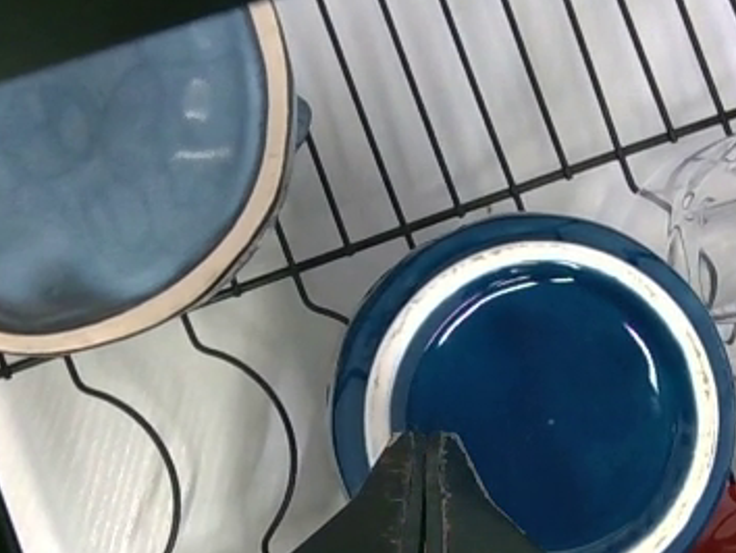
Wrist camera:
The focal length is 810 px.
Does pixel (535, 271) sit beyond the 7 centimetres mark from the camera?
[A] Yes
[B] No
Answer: [A] Yes
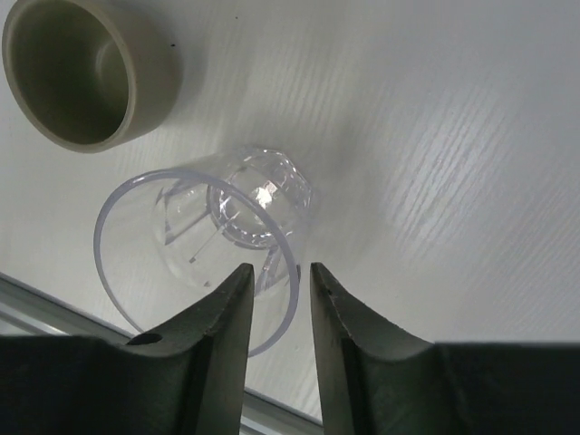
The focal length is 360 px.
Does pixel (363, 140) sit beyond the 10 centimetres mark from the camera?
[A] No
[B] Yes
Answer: [B] Yes
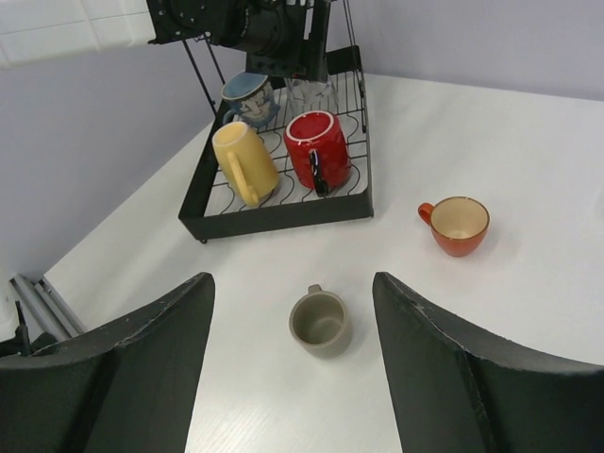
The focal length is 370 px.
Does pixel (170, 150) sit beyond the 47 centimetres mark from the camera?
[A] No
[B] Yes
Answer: [B] Yes
